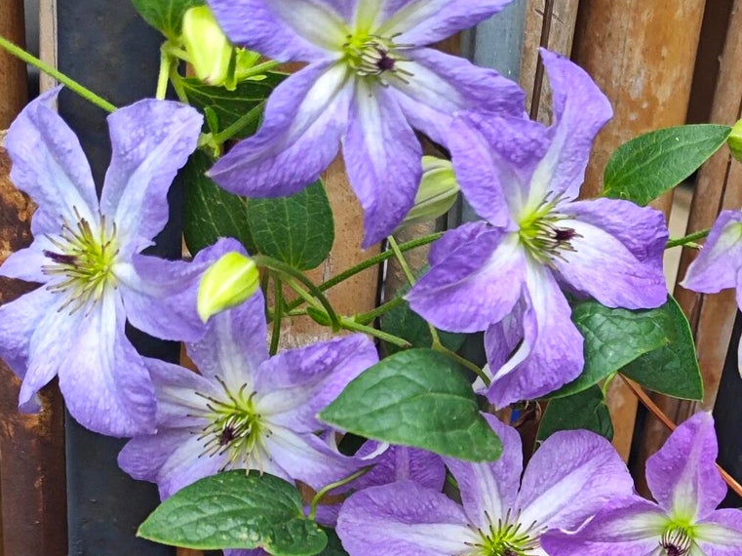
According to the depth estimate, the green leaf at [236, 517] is 50 centimetres from the camera.
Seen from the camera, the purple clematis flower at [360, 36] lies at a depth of 46 centimetres.
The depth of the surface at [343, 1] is 45 centimetres.
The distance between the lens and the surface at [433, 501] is 52 centimetres.
